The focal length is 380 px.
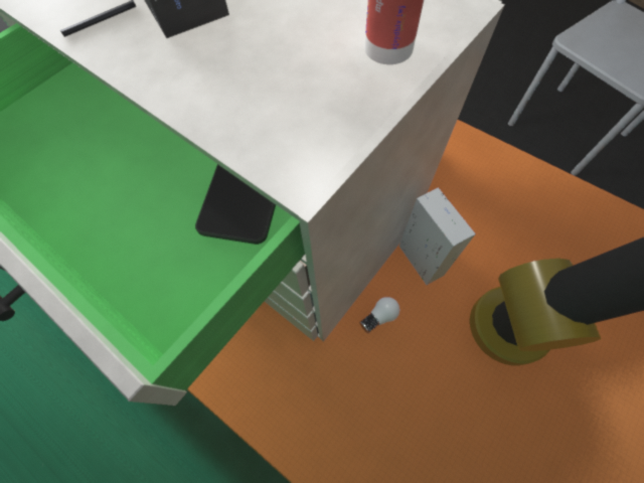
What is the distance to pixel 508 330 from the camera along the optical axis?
1.931 ft

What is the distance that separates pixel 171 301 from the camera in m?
0.327

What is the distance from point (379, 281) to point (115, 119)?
0.492 metres

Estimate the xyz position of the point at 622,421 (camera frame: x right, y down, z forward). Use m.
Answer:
(0.475, 0.284, 0.596)

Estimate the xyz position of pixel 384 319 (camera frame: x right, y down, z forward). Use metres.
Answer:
(0.108, 0.133, 0.644)

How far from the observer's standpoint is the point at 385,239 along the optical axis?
1.896 ft

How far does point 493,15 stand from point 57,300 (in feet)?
1.408

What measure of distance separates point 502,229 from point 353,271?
0.398 m

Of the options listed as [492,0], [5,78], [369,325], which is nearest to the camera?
[492,0]

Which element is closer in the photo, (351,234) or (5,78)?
(351,234)

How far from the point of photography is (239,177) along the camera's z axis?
0.285 meters

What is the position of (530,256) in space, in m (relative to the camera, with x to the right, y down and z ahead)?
(0.399, 0.028, 0.719)

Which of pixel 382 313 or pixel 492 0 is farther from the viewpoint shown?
pixel 382 313

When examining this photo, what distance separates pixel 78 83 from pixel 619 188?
2077 millimetres

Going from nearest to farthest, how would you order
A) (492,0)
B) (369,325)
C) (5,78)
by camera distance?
(492,0), (5,78), (369,325)

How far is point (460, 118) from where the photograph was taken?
1.920 m

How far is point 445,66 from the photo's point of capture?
0.322m

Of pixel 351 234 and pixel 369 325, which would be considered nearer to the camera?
pixel 351 234

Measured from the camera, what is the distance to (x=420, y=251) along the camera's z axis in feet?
2.149

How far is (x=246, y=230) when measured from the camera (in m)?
0.345

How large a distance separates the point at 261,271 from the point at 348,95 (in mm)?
161

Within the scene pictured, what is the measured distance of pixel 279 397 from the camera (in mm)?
625

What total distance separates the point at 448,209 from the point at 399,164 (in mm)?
220
